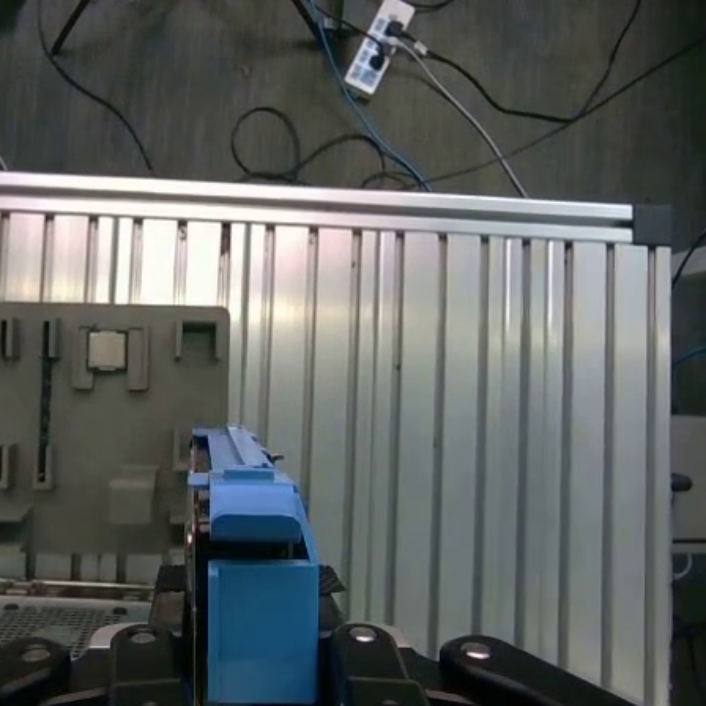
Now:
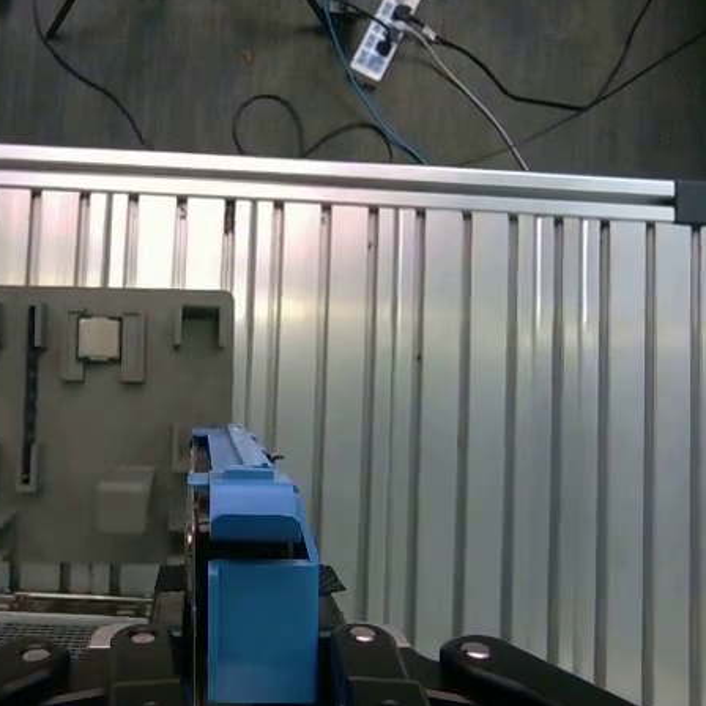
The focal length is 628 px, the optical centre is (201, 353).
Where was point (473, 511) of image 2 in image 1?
[447, 507]
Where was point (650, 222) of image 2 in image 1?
[609, 243]
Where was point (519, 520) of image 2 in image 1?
[489, 516]
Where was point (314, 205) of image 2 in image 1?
[302, 228]
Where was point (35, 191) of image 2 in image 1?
[48, 215]
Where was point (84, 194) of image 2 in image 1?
[92, 218]
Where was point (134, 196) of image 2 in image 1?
[139, 219]
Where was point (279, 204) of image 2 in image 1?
[271, 226]
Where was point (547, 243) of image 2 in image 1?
[516, 262]
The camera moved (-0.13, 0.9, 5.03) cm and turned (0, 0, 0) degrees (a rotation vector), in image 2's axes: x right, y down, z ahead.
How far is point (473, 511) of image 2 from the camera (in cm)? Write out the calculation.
Same point in image 1: (447, 507)
Lens distortion: small
Corrected for the turn = (447, 507) rotated by (0, 0, 0) degrees = (447, 507)
Disparity in x = 447 - 473 = -26 px
Pixels from centre = 447 - 201 = 246 px
Depth = (focal length * move right - pixels from centre * move ahead) / disparity = (628 * (-0.13) - 246 * 5.03) / (-26) = (-81.64 - 1237.38) / (-26) = -1319.02 / (-26) = 50.7 cm
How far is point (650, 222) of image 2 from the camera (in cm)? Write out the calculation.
Same point in image 1: (609, 243)
Lens distortion: too large to triangulate
Depth ≈ 52.9 cm
